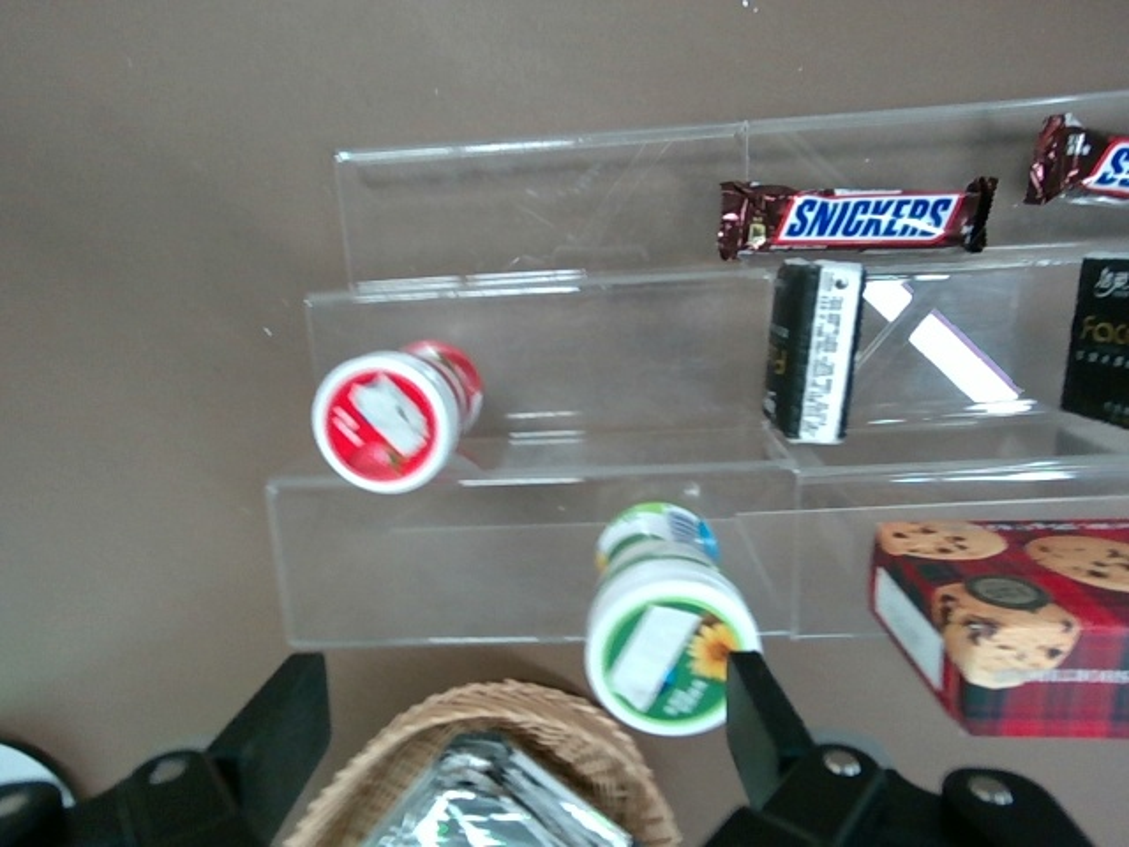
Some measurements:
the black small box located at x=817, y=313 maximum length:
0.075 metres
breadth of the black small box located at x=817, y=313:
0.035 metres
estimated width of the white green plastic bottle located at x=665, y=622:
0.052 metres
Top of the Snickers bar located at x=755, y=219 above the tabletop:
0.050 metres
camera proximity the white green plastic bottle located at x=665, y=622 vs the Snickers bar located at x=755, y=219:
the white green plastic bottle
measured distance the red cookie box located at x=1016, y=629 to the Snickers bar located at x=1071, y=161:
0.272 metres
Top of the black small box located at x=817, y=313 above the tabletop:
0.143 metres
